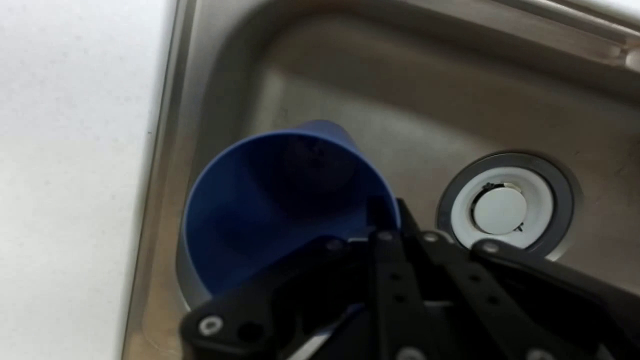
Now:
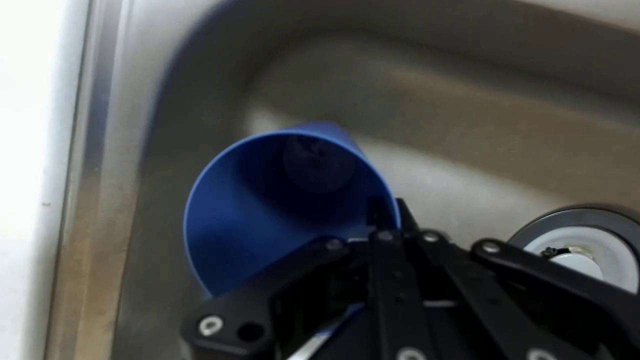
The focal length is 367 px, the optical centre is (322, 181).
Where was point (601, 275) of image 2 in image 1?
[526, 205]
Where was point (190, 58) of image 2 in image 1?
[232, 42]
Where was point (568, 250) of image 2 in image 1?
[503, 185]
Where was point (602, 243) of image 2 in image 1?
[527, 179]
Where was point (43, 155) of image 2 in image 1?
[147, 104]
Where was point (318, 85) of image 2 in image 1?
[314, 52]
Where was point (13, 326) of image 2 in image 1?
[126, 210]
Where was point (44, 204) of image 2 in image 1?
[146, 134]
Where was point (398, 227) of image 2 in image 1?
on the gripper
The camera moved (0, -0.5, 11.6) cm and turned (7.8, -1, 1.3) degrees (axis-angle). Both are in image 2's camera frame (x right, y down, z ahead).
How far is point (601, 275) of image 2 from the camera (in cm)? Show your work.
Same point in image 1: (526, 205)
Lens distortion: small
Without the rotation = (526, 205) rotated by (-7.8, 1, -1.3) degrees = (539, 252)
Disparity in x = 539 − 601 = -62 px
Pixels from centre = 539 − 322 = 217 px
Depth = (focal length × move right − pixels from centre × move ahead) ÷ disparity = (367 × 0 − 217 × 11.6) ÷ (-62) = (0 − 2517.2) ÷ (-62) = -2517.2 ÷ (-62) = 40.6 cm
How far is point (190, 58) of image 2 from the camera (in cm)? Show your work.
Same point in image 1: (232, 42)
Lens distortion: small
Without the rotation = (232, 42) rotated by (-7.8, 1, -1.3) degrees = (240, 99)
Disparity in x = 240 − 190 = 50 px
Pixels from centre = 240 − 322 = -82 px
Depth = (focal length × move right − pixels from centre × move ahead) ÷ disparity = (367 × 0 − (-82) × 11.6) ÷ 50 = (0 − (-951.2)) ÷ 50 = 951.2 ÷ 50 = 19.0 cm
